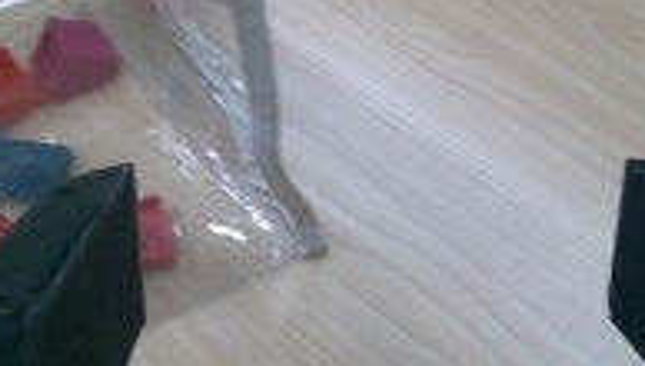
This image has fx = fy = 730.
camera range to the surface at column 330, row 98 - 36.9 centimetres.
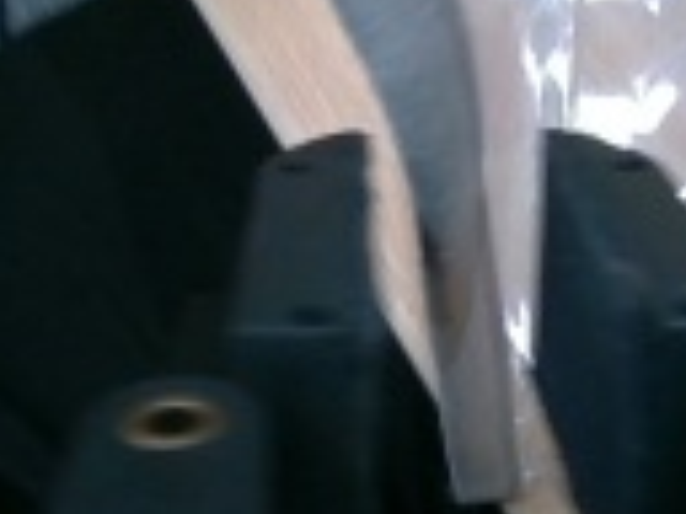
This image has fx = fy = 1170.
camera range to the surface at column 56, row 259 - 27.9 centimetres.
